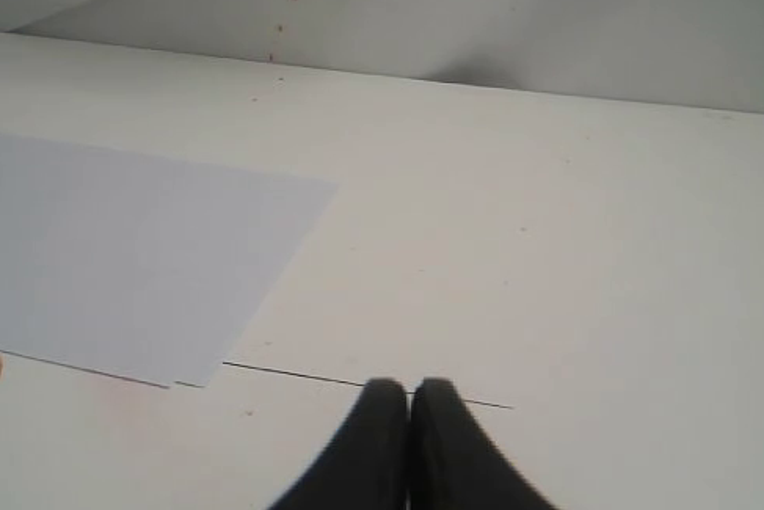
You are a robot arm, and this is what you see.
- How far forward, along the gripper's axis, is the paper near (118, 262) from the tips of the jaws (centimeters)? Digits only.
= 32.9
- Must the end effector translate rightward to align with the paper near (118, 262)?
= No
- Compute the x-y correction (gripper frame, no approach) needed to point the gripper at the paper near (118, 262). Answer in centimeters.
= left: 16.2, then down: 8.7
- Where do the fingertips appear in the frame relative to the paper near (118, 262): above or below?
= Below
